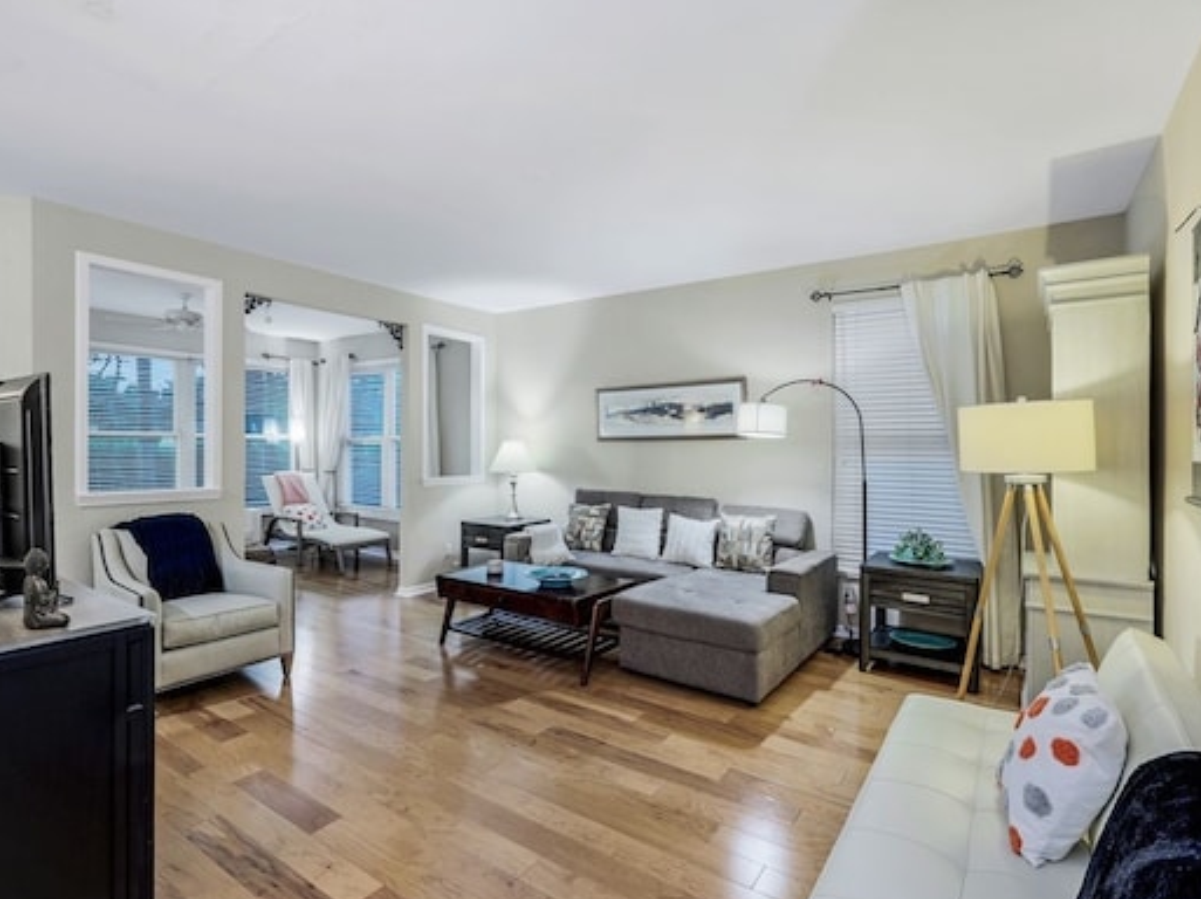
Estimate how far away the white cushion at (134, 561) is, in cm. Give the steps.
Edges: (125, 529), (150, 586)
Real size ≈ 33.0 cm
Apparent size = √((150 − 125)² + (586 − 529)²) = 62 px
Focal length ≈ 650 px
Distance from the camera = focal length × real size / apparent size = 650 × 33.0 / 62 = 346.0 cm
